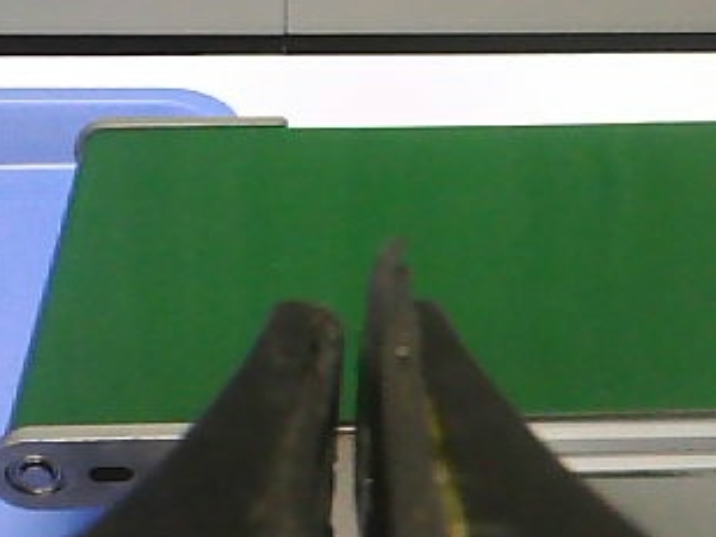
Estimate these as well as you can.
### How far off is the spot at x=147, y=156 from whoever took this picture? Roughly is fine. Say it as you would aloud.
Forty-two centimetres.

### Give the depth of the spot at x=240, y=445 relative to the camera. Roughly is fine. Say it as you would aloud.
Nine centimetres.

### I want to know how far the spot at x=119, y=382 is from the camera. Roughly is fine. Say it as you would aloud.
Thirty-three centimetres.

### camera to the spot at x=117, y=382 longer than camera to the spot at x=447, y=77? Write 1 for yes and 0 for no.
0

